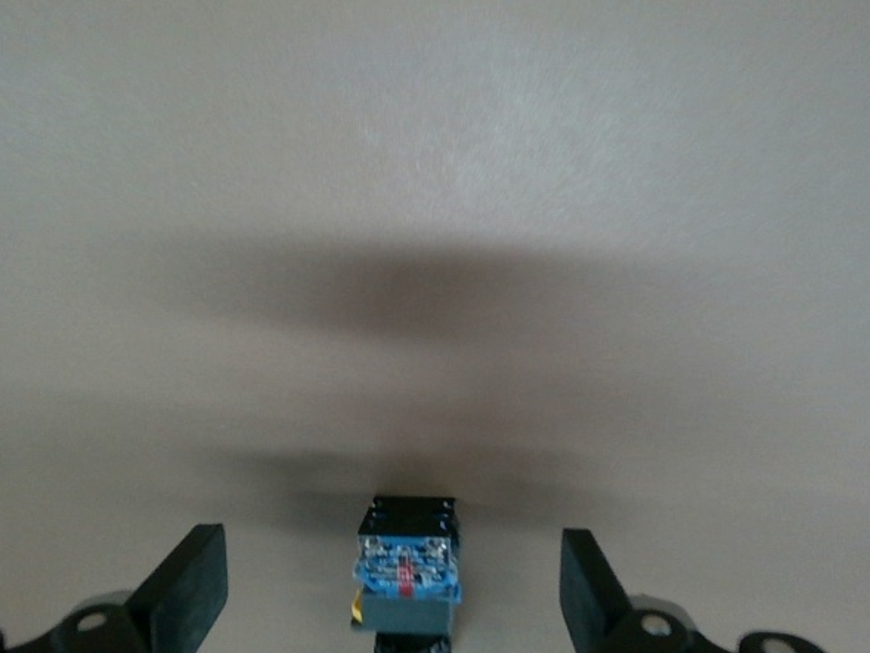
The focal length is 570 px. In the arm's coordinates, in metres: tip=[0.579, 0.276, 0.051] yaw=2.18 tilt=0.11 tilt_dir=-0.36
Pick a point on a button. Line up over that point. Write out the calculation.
Button: at (406, 576)
Going straight down, the gripper lands at: (420, 463)
Gap right in the picture ≈ -0.001 m
Gap up in the picture ≈ -0.028 m
Picture right, in the arm's axes = (cos(yaw), sin(yaw)) = (cos(2.18), sin(2.18)) = (-0.572, 0.820)
Picture up, in the arm's axes = (-sin(yaw), cos(yaw)) = (-0.820, -0.572)
Move = gap right · picture right + gap up · picture up = -0.001 · (-0.572, 0.820) + (-0.028) · (-0.820, -0.572) = (0.024, 0.015) m
Goal = tip + move = (0.579, 0.276) + (0.024, 0.015) = (0.603, 0.291) m
Length of the move = √(0.024² + 0.015²) = 0.028 m
Lined up before moving (within 0.02 m)? 0.028 ≥ 0.02, so no
